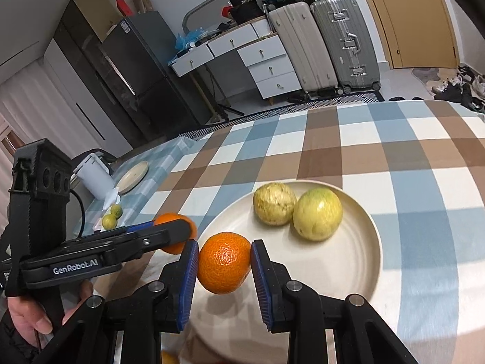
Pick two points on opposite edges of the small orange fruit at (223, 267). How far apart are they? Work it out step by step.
True size ≈ 3.8 cm
Opposite edges: (221, 294), (227, 231)
Size in pixels = √((227 - 221)² + (294 - 231)²) = 63 px
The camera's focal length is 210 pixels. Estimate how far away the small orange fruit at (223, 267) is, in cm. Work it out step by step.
Depth = focal length · true size / size in pixels = 210 · 3.8 / 63 = 12.7 cm
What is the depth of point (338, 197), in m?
0.194
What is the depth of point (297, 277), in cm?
17.9
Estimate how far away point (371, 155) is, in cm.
23.2
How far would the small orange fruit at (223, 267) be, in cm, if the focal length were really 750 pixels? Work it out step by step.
Depth = focal length · true size / size in pixels = 750 · 3.8 / 63 = 45.2 cm
